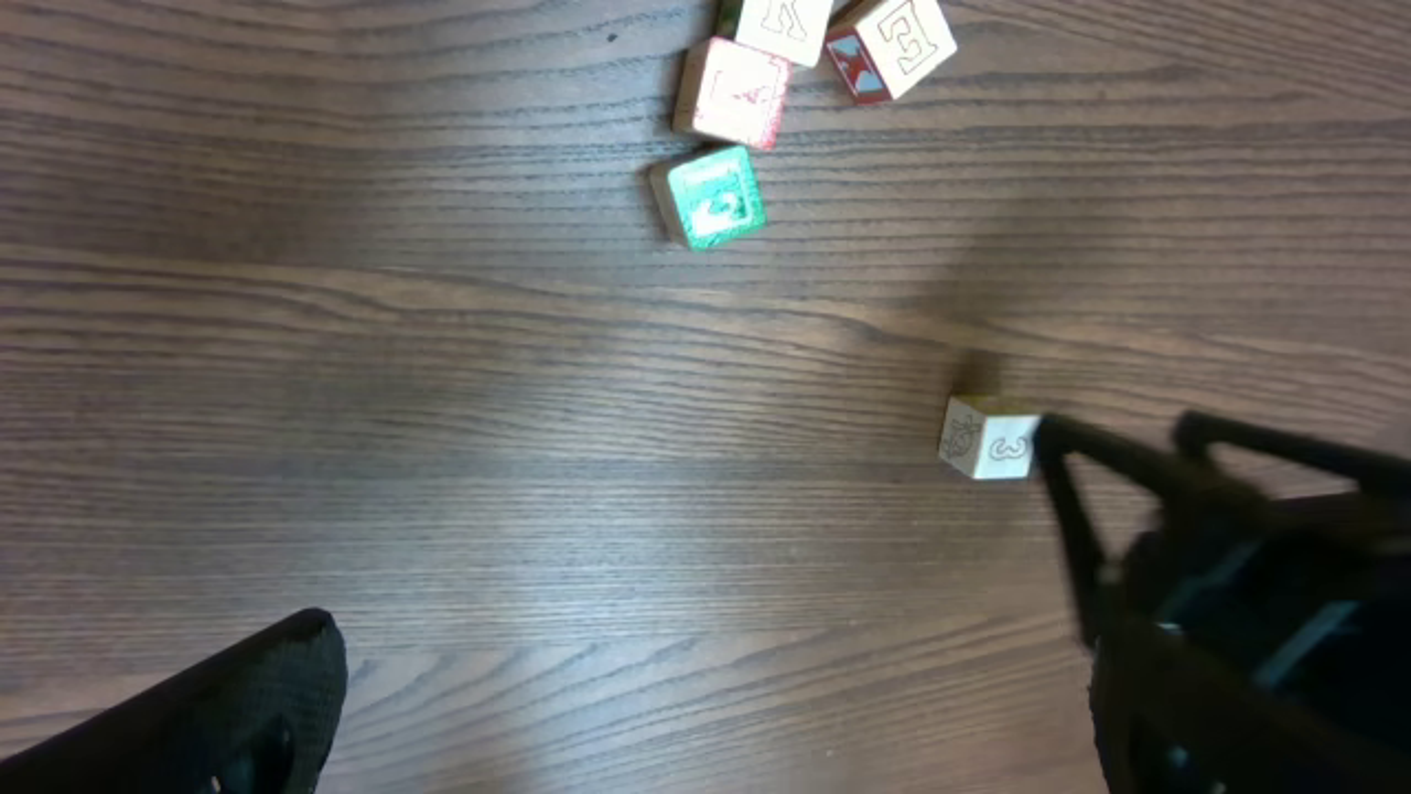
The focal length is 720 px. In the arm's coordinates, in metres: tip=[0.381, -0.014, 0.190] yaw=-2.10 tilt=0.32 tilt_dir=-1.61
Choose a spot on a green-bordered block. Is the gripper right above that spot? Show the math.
Green-bordered block: at (708, 188)
Going straight down, the gripper lands at: (560, 335)
Error right in the image ≈ 0.050 m
Error up in the image ≈ 0.055 m
Image right, in the arm's axes = (cos(yaw), sin(yaw)) = (cos(-2.10), sin(-2.10)) = (-0.505, -0.863)
Image up, in the arm's axes = (-sin(yaw), cos(yaw)) = (0.863, -0.505)
Move = error right · image right + error up · image up = 0.050 · (-0.505, -0.863) + 0.055 · (0.863, -0.505) = (0.022, -0.071) m
New position = tip + move = (0.381, -0.014) + (0.022, -0.071) = (0.403, -0.085) m
Length of the move = √(0.022² + (-0.071)²) = 0.074 m
Lined up (within 0.02 m)? 0.074 ≥ 0.02, so no
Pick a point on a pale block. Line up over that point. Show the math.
Pale block: at (737, 76)
Going straight down, the gripper lands at: (560, 335)
Error right in the image ≈ 0.059 m
Error up in the image ≈ 0.091 m
Image right, in the arm's axes = (cos(yaw), sin(yaw)) = (cos(-2.10), sin(-2.10)) = (-0.505, -0.863)
Image up, in the arm's axes = (-sin(yaw), cos(yaw)) = (0.863, -0.505)
Move = error right · image right + error up · image up = 0.059 · (-0.505, -0.863) + 0.091 · (0.863, -0.505) = (0.049, -0.097) m
New position = tip + move = (0.381, -0.014) + (0.049, -0.097) = (0.430, -0.111) m
Length of the move = √(0.049² + (-0.097)²) = 0.109 m
Lined up to begin with (within 0.02 m)? 0.109 ≥ 0.02, so no
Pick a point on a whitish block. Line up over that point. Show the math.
Whitish block: at (986, 437)
Going straight down, the gripper lands at: (560, 335)
Error right in the image ≈ 0.178 m
Error up in the image ≈ -0.049 m
Image right, in the arm's axes = (cos(yaw), sin(yaw)) = (cos(-2.10), sin(-2.10)) = (-0.505, -0.863)
Image up, in the arm's axes = (-sin(yaw), cos(yaw)) = (0.863, -0.505)
Move = error right · image right + error up · image up = 0.178 · (-0.505, -0.863) + (-0.049) · (0.863, -0.505) = (-0.132, -0.129) m
New position = tip + move = (0.381, -0.014) + (-0.132, -0.129) = (0.249, -0.143) m
Length of the move = √((-0.132)² + (-0.129)²) = 0.185 m
Lined up to begin with (within 0.02 m)? 0.185 ≥ 0.02, so no
